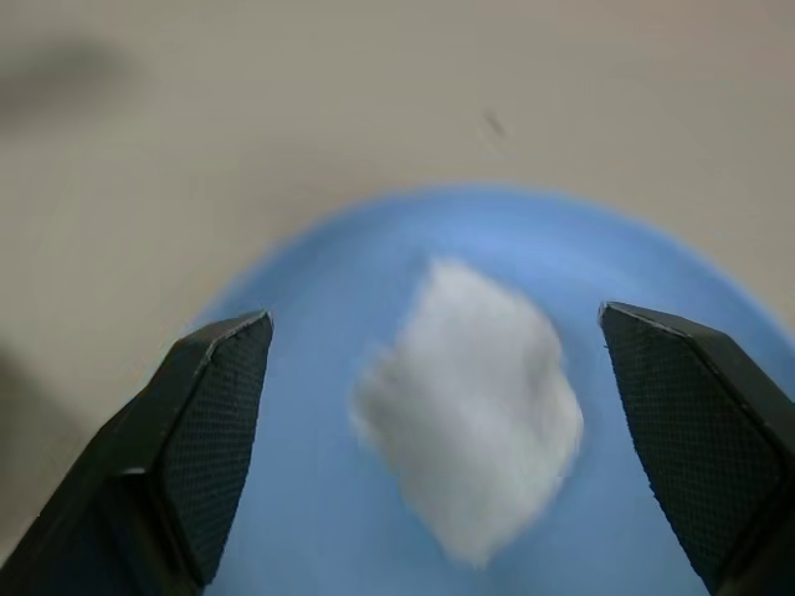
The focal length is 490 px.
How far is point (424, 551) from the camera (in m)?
0.118
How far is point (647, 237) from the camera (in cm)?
15.8
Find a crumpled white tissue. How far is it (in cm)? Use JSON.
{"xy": [468, 421], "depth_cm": 12.4}
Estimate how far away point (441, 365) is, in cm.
13.5
